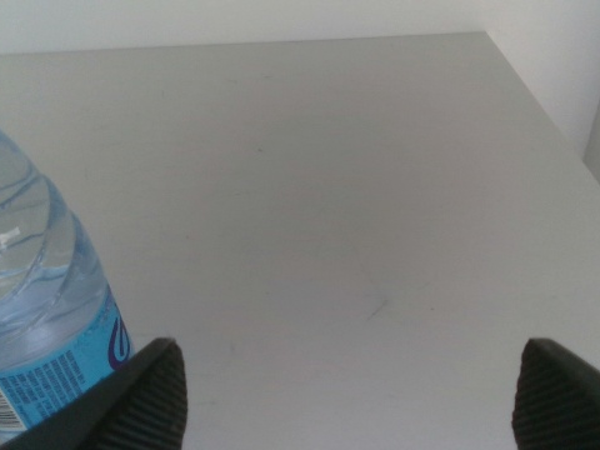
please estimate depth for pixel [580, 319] 11.3 in
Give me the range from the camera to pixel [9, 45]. 23.4 in
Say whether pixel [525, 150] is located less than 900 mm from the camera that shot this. yep
